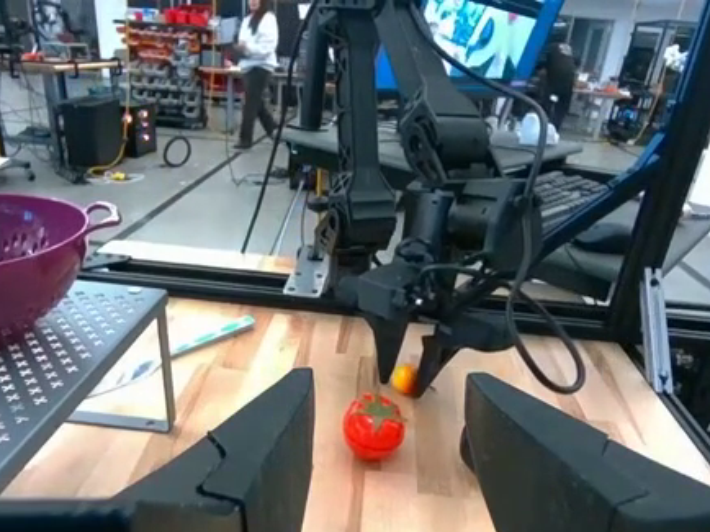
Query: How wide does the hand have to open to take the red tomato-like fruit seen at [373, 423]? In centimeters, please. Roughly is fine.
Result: 5 centimeters
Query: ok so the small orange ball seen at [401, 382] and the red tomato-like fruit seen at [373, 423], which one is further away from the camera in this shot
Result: The small orange ball
